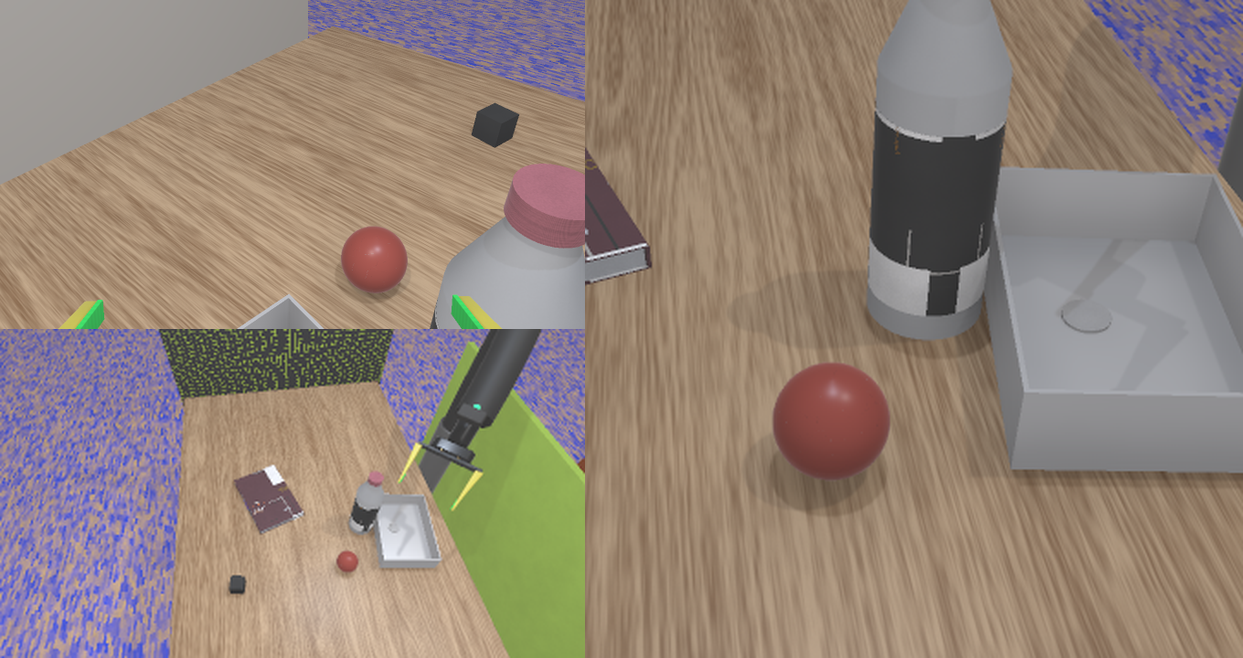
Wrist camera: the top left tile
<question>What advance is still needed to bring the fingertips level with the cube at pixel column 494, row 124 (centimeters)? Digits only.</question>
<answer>35.0</answer>
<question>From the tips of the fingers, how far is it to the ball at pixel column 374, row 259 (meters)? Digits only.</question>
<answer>0.194</answer>
